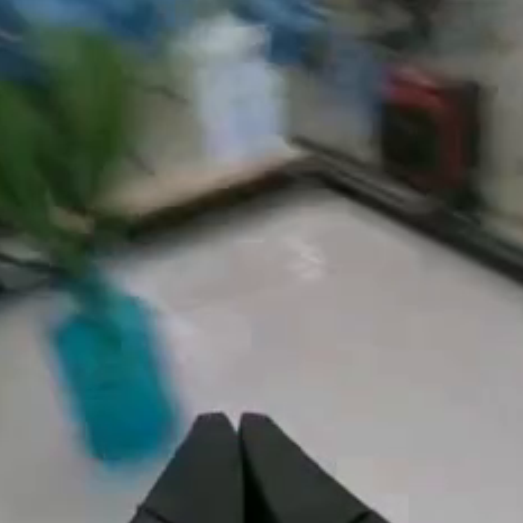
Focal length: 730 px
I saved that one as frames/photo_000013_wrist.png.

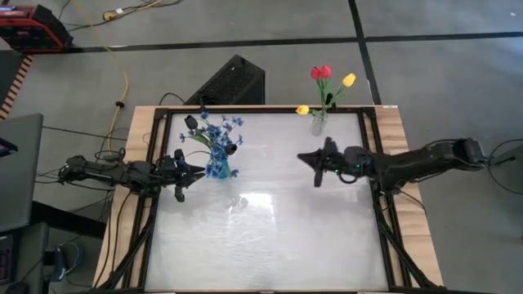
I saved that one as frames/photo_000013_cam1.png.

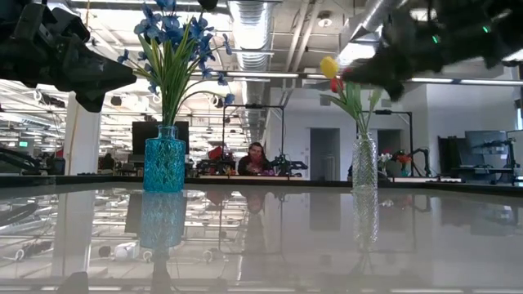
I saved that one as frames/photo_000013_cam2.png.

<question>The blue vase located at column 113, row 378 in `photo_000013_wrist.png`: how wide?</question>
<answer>2.4 inches</answer>
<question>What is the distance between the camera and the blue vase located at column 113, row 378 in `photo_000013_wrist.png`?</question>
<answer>16.1 inches</answer>
